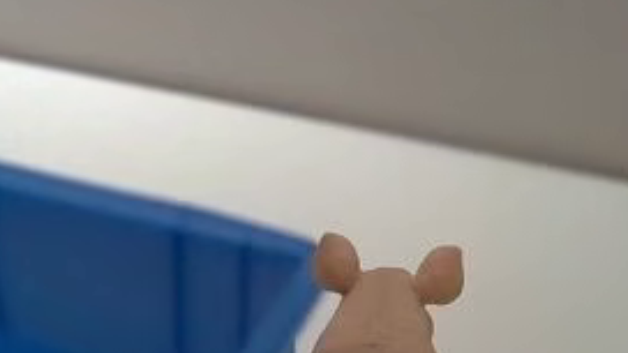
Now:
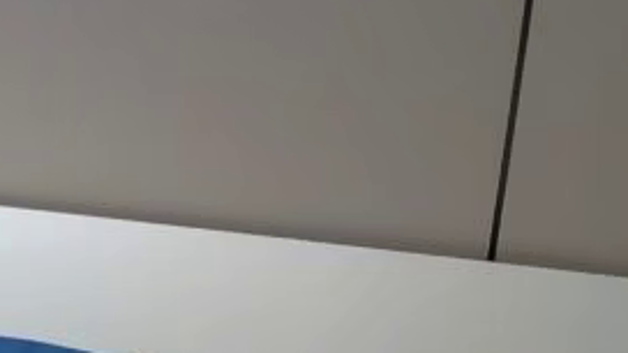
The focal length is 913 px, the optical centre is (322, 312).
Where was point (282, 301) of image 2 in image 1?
[424, 205]
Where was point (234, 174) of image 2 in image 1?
[377, 67]
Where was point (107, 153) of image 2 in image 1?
[243, 34]
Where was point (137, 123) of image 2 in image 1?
[280, 3]
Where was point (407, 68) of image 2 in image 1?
out of view
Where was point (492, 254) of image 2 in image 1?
out of view
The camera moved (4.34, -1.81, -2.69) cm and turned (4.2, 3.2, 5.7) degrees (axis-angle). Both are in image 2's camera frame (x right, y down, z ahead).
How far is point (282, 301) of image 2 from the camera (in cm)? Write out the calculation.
In image 1: (424, 205)
Lens distortion: small
With the camera's turn undone = (424, 205) rotated by (-4.2, -3.2, -5.7) degrees = (365, 266)
Shift in x = 365 − 282 = 83 px
Pixels from centre = 365 − 322 = 43 px
Depth = (focal length × move right − pixels from centre × move ahead) ÷ shift = (913 × 4.34 − 43 × (-2.69)) ÷ 83 = (3962.42 − (-115.67)) ÷ 83 = 4078.09 ÷ 83 = 49.1 cm
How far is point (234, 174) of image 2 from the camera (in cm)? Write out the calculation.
In image 1: (377, 67)
Lens distortion: small
With the camera's turn undone = (377, 67) rotated by (-4.2, -3.2, -5.7) degrees = (305, 136)
Shift in x = 305 − 234 = 71 px
Pixels from centre = 305 − 322 = -17 px
Depth = (focal length × move right − pixels from centre × move ahead) ÷ shift = (913 × 4.34 − (-17) × (-2.69)) ÷ 71 = (3962.42 − 45.73) ÷ 71 = 3916.69 ÷ 71 = 55.2 cm
